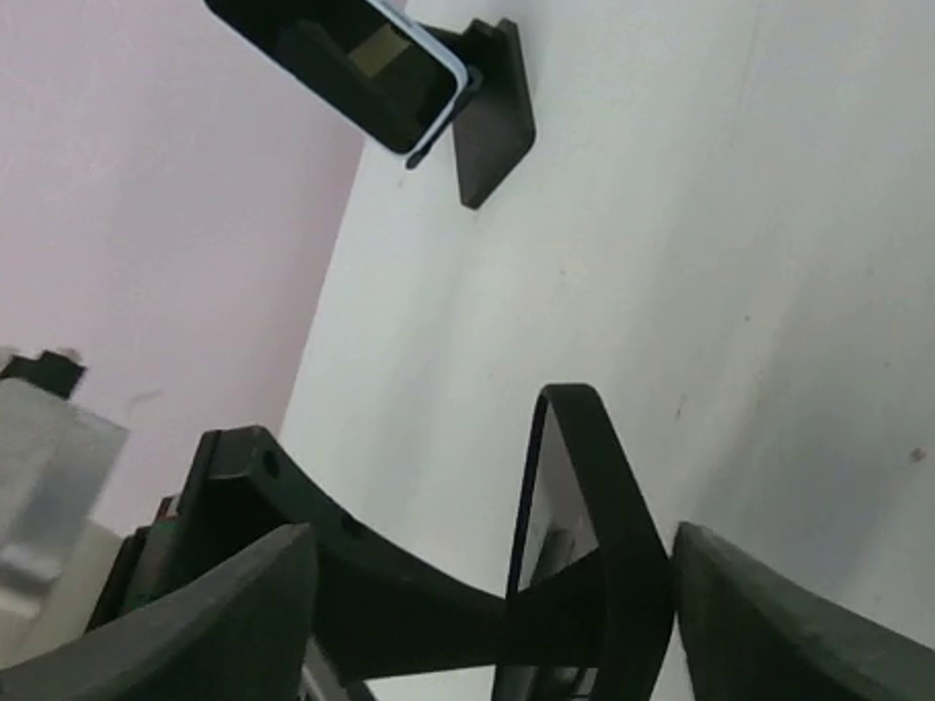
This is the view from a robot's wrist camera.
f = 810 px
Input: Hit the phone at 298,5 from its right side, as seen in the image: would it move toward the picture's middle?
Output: no
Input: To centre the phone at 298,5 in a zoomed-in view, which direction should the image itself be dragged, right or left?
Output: right
